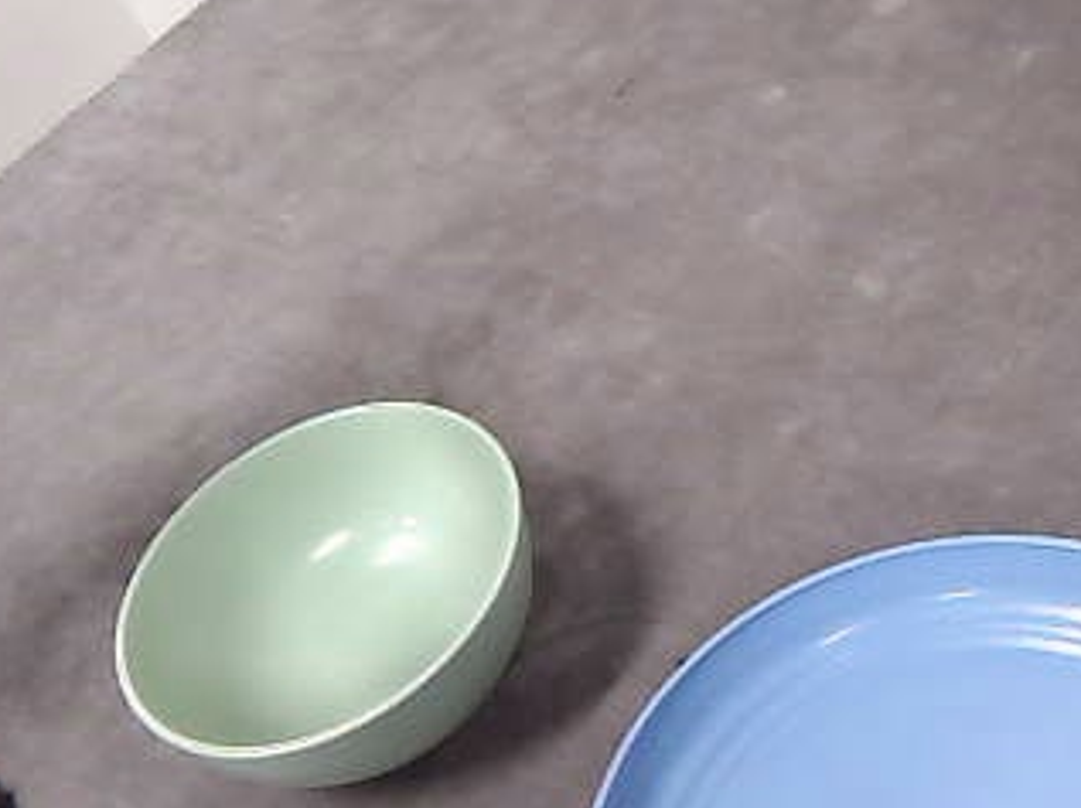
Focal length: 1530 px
The width across the green bowl near x=329, y=605 works out to 0.13m.
Relative to the camera, the green bowl near x=329, y=605 sits at a depth of 0.53m.
